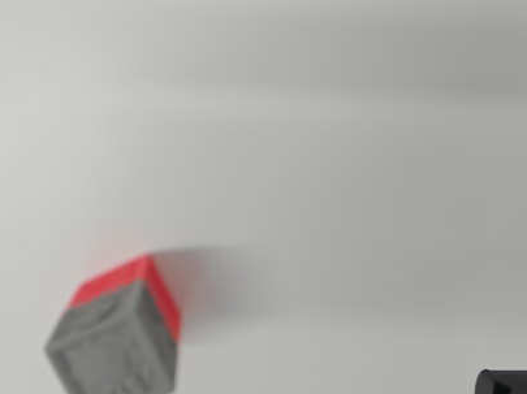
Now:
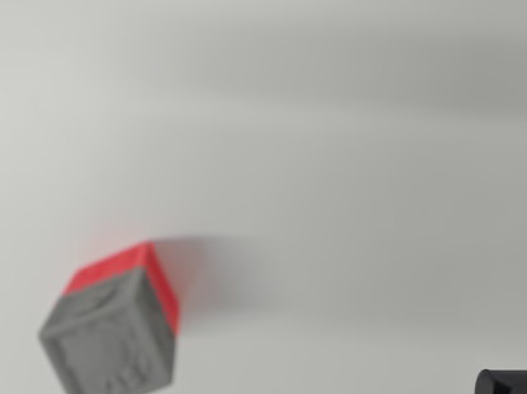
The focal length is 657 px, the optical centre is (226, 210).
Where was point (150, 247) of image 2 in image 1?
[150, 260]
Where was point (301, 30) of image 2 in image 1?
[290, 44]
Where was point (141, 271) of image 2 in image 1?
[141, 284]
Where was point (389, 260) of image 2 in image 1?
[384, 265]
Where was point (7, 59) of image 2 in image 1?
[6, 81]
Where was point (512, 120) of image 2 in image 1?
[498, 125]
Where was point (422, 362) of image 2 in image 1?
[419, 363]
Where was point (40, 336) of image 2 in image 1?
[46, 349]
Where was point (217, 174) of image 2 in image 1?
[214, 186]
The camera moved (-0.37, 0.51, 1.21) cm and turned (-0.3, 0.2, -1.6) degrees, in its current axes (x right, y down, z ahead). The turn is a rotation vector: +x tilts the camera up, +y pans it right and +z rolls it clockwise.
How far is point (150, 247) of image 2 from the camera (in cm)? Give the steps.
In image 1: (150, 260)
Lens distortion: small
Corrected for the turn = (150, 260) rotated by (0.3, -0.2, 1.6) degrees = (146, 254)
Disparity in y = 254 - 247 = 7 px, too small to triangulate
Estimated depth: about 43.7 cm
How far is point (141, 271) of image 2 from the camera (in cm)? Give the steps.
In image 1: (141, 284)
Lens distortion: small
Corrected for the turn = (141, 284) rotated by (0.3, -0.2, 1.6) degrees = (137, 278)
Disparity in y = 278 - 271 = 7 px, too small to triangulate
Estimated depth: about 38.3 cm
